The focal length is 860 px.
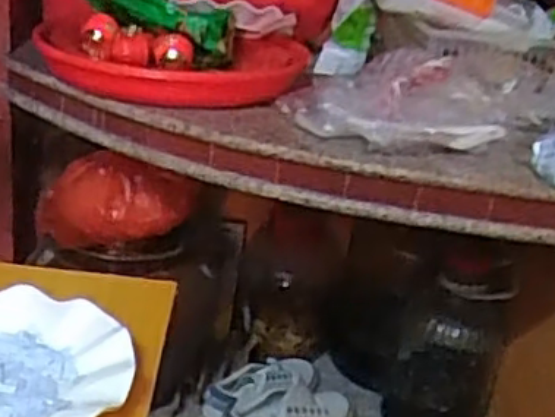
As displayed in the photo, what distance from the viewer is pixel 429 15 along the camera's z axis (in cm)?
103.9

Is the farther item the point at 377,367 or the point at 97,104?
the point at 377,367

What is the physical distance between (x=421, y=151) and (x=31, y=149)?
76.5 centimetres

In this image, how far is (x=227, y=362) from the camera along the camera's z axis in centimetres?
141.1

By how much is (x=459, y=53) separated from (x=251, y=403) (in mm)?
579

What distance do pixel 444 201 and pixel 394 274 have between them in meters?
0.526

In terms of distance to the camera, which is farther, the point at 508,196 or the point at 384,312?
the point at 384,312

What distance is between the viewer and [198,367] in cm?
138.3

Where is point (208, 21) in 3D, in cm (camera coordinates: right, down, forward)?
(-8.6, -23.0, 107.1)

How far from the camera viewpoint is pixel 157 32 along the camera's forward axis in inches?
42.84

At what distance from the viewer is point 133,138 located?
1.019 m

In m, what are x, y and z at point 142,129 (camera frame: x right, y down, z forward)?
(-0.159, -0.093, 1.009)

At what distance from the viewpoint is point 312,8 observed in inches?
47.45

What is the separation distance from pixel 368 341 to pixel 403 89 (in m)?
0.676

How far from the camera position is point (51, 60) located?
1.044 meters

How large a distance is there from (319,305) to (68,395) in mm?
947

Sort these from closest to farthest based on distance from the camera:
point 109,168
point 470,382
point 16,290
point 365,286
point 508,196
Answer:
1. point 16,290
2. point 508,196
3. point 109,168
4. point 470,382
5. point 365,286

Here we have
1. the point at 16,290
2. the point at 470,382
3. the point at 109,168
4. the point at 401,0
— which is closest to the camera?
the point at 16,290

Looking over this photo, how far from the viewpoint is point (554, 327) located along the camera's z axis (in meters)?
1.262

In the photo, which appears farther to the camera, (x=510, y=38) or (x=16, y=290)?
(x=510, y=38)

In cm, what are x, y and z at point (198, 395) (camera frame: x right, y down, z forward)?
(-12.5, 29.8, 133.9)

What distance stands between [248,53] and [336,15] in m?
0.140

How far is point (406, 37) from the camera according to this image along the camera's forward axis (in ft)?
3.893
